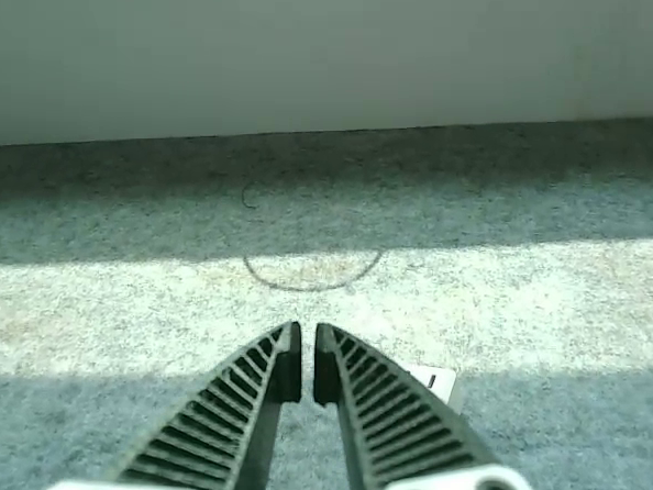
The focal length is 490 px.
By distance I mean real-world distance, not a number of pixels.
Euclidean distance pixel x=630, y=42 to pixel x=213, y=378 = 0.449 m
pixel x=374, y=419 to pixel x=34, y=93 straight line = 0.470 m
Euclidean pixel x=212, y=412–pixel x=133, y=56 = 0.400 m
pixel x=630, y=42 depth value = 0.399 m
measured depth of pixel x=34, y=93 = 0.443 m
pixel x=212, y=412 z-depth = 0.088 m
